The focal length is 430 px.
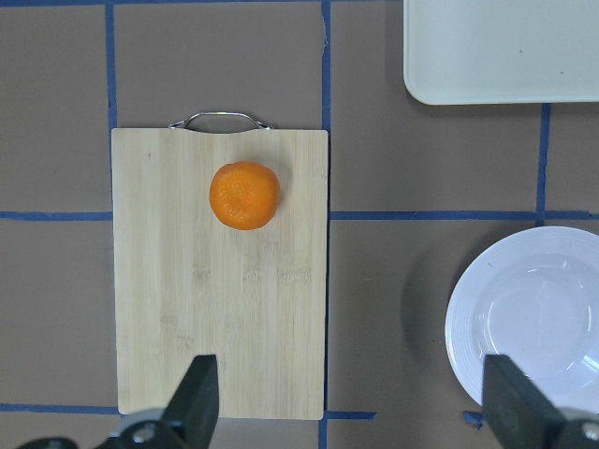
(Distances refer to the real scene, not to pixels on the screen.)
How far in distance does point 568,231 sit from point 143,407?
517mm

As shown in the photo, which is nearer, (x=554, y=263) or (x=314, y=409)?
(x=554, y=263)

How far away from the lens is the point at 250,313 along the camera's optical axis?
49.5cm

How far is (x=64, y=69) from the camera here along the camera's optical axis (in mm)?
488

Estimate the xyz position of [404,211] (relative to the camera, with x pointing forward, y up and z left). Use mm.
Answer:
(491, 16, -116)

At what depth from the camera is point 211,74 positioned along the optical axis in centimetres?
48.4

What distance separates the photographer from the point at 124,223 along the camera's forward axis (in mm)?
489

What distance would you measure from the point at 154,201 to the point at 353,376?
1.001 feet

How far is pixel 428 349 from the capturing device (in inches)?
19.88

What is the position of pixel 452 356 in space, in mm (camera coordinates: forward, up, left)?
(470, -142, -163)

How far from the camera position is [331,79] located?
480mm

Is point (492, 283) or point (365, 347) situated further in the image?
point (365, 347)

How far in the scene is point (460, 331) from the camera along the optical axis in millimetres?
471

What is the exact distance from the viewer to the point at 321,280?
490mm

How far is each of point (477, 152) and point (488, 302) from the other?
0.550 feet

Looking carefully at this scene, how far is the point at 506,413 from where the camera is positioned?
128mm

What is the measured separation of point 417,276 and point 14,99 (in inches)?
19.82

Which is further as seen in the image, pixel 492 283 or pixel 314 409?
pixel 314 409

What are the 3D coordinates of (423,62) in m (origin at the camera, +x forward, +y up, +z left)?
(0.472, 0.179, -0.132)

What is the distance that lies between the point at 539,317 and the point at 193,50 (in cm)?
49.1

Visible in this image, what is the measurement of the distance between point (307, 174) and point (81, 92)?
0.272 m
